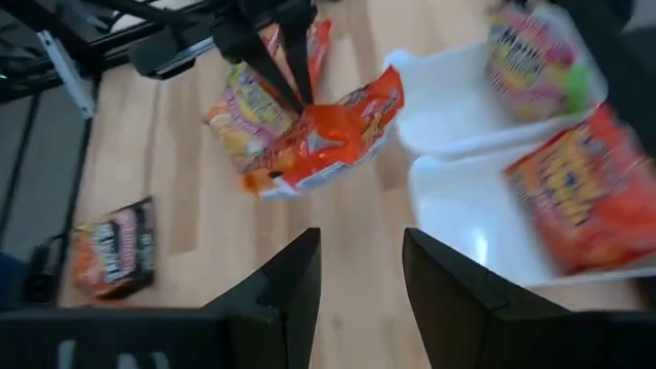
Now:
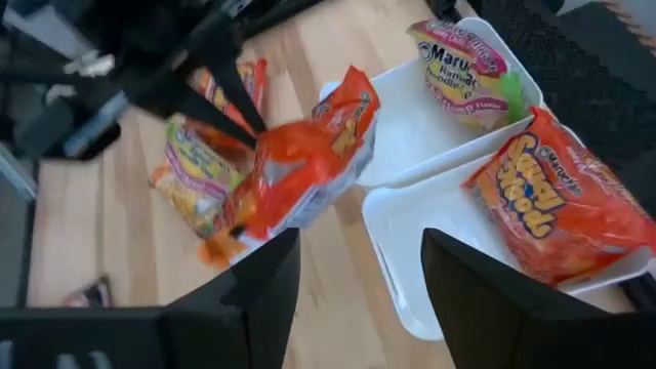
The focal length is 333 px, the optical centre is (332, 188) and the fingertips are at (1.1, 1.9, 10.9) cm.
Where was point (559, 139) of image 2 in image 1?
[613, 136]
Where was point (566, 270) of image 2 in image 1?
[591, 259]
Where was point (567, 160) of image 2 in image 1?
[616, 157]
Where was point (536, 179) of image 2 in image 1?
[580, 172]
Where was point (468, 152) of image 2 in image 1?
[519, 137]
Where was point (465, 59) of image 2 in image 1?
[535, 48]
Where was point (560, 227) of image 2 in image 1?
[595, 218]
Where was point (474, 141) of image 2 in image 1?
[527, 127]
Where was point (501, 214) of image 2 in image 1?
[537, 201]
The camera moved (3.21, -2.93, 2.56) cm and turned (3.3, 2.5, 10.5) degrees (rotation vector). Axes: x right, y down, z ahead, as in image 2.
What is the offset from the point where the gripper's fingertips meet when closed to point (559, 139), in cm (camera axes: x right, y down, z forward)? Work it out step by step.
In image 1: (613, 136)
Lens distortion: small
Without the rotation = (613, 136) rotated by (-3.3, -2.5, -10.5) degrees = (574, 110)
Shift in y = 110 − 139 = -29 px
Pixels from centre = 110 − 188 = -78 px
Depth = (focal length × move down − pixels from centre × move ahead) / shift = (333 × (-2.93) − (-78) × 2.56) / (-29) = (-975.69 − (-199.68)) / (-29) = -776.01 / (-29) = 26.8 cm
Right of the camera ≈ 18.5 cm
Down from the camera ≈ -4.0 cm
Offset = (right, down, depth) − fingertips = (18.5, -4.0, 26.8) − (1.1, 1.9, 10.9) = (17.4, -5.9, 15.9) cm
Between the fingers? no
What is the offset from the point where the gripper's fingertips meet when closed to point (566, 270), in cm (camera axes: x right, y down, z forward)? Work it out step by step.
In image 1: (591, 259)
Lens distortion: small
Without the rotation = (591, 259) rotated by (-3.3, -2.5, -10.5) degrees = (581, 230)
Shift in y = 230 − 270 = -40 px
Pixels from centre = 230 − 188 = 42 px
Depth = (focal length × move down − pixels from centre × move ahead) / shift = (333 × (-2.93) − 42 × 2.56) / (-40) = (-975.69 − 107.52) / (-40) = -1083.21 / (-40) = 27.1 cm
Right of the camera ≈ 19.4 cm
Down from the camera ≈ 6.7 cm
Offset = (right, down, depth) − fingertips = (19.4, 6.7, 27.1) − (1.1, 1.9, 10.9) = (18.3, 4.8, 16.2) cm
Between the fingers? no
